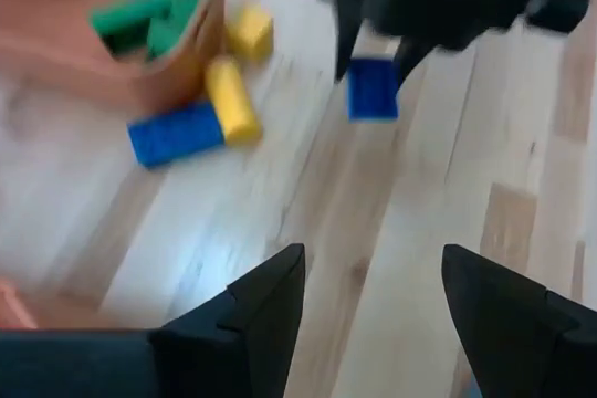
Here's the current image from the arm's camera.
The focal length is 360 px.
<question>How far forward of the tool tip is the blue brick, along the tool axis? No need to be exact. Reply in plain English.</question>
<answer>Roughly 17 cm.</answer>
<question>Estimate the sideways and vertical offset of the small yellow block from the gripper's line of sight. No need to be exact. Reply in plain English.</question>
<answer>Shift 9 cm left and 9 cm up.</answer>
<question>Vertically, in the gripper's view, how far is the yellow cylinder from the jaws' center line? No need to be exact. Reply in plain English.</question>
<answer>3 cm up relative to the gripper axis.</answer>
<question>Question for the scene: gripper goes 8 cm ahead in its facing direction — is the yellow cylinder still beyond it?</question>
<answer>Yep.</answer>
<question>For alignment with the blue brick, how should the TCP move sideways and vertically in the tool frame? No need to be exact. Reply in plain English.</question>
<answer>Go 14 cm left and 1 cm up.</answer>
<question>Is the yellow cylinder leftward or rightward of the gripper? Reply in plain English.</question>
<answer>Left for the yellow cylinder.</answer>
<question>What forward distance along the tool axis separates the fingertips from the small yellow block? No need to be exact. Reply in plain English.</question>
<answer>Around 22 cm forward.</answer>
